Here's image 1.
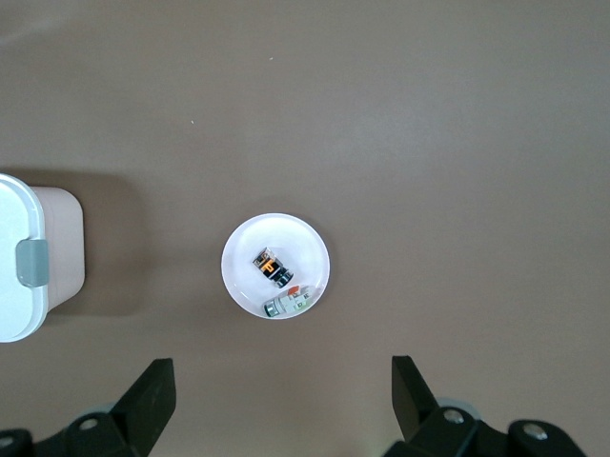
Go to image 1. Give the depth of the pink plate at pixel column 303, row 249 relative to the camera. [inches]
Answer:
25.0
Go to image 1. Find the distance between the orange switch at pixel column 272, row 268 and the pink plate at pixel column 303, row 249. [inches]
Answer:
2.5
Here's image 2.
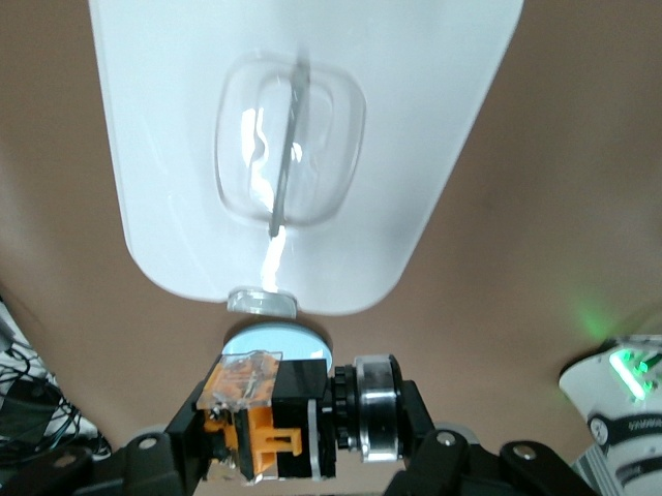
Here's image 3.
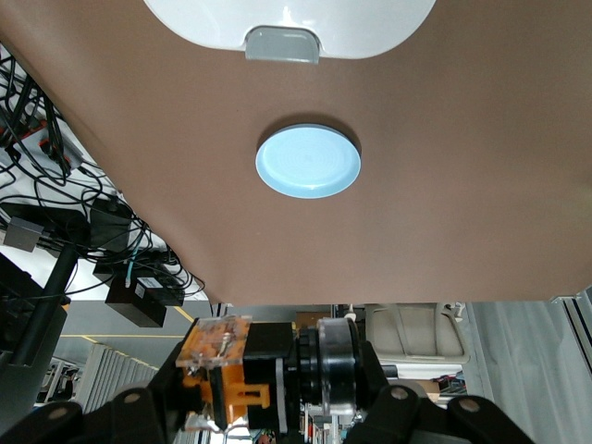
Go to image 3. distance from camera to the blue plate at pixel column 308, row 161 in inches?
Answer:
25.5
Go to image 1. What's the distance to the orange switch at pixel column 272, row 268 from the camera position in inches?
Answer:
24.0
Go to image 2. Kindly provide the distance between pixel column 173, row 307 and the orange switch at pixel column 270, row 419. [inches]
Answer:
21.3
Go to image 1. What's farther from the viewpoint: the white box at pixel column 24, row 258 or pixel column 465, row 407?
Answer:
pixel column 465, row 407
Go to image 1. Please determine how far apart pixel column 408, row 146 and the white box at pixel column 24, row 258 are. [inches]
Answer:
23.2
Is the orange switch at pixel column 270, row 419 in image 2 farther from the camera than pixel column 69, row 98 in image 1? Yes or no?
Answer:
No.
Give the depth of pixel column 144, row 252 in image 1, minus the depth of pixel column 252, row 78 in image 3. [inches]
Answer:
5.4
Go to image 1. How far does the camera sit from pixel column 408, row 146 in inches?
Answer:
24.1
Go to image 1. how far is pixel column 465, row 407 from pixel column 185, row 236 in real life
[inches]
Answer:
23.2
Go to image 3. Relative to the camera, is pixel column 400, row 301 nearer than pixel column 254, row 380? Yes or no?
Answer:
No.
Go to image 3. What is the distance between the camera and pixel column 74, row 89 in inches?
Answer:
21.3
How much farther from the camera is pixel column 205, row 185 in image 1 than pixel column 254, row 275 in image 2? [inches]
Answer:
11.0
